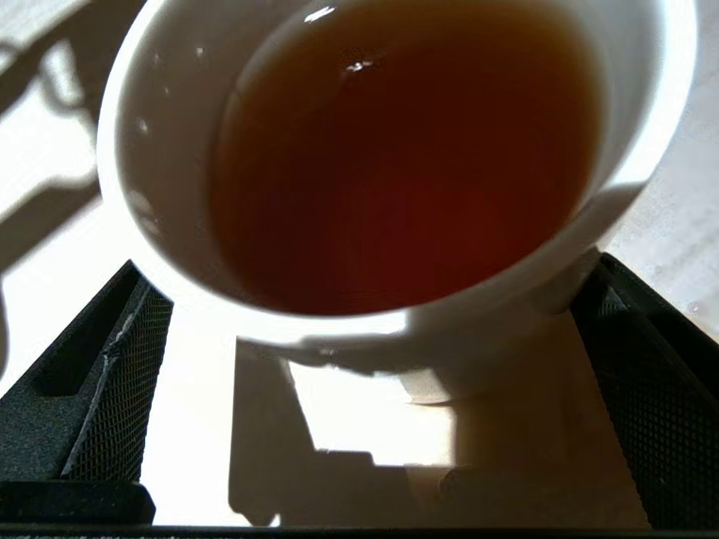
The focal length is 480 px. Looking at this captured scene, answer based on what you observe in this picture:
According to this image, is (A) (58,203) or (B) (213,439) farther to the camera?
(A) (58,203)

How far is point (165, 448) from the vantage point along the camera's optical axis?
0.484 feet

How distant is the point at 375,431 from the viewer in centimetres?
13.8

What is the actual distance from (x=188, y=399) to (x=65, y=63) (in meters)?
0.180

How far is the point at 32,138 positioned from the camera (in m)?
0.210

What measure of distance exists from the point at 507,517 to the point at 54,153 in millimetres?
222

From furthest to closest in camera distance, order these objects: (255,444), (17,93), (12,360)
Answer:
1. (17,93)
2. (12,360)
3. (255,444)

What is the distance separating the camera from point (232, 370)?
152 millimetres

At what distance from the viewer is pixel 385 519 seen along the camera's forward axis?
130 millimetres

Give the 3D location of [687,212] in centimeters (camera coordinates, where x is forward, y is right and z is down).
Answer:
(14.0, 9.4, -1.6)

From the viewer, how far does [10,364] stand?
0.171m

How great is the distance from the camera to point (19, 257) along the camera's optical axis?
18.7 cm

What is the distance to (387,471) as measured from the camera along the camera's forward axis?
134 mm

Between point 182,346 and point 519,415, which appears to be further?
point 182,346

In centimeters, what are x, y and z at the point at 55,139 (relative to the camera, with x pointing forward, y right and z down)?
(20.7, -13.5, -5.8)

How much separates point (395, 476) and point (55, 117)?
0.210 metres

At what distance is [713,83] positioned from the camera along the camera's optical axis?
0.151 m

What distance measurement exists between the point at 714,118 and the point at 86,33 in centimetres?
26.2

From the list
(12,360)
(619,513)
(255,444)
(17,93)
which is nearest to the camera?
(619,513)

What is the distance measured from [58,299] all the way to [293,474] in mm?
113

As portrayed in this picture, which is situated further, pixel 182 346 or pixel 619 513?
pixel 182 346

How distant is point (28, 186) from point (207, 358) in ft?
0.402

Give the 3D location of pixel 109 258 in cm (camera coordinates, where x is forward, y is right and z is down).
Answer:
(17.8, -9.5, -0.4)
